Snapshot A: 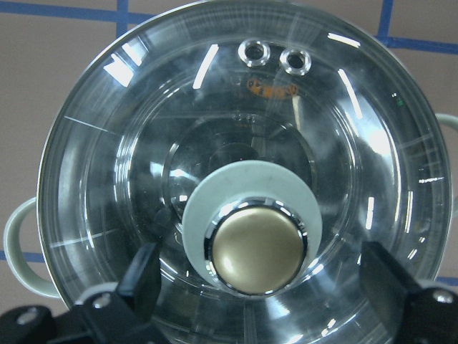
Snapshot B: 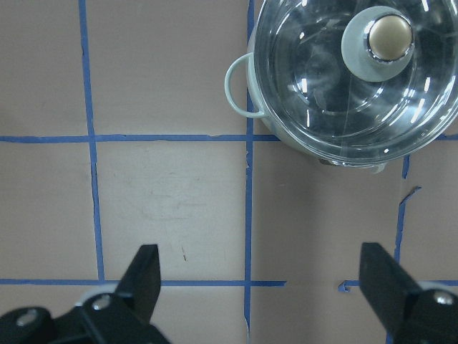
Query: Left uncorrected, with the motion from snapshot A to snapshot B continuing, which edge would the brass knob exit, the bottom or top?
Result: top
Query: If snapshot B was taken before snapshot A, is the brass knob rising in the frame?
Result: no
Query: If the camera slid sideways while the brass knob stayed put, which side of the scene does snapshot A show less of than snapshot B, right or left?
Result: left
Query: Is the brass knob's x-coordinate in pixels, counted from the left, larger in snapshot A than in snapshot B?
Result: no
